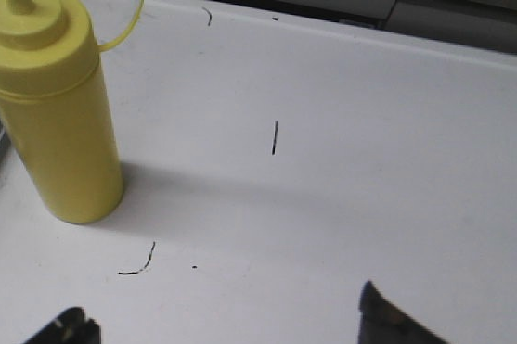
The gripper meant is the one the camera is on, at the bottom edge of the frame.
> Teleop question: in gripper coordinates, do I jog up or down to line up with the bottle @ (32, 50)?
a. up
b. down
a
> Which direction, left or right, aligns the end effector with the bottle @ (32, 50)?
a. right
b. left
b
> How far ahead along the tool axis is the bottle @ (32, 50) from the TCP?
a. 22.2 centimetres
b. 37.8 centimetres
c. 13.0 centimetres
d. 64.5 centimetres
c
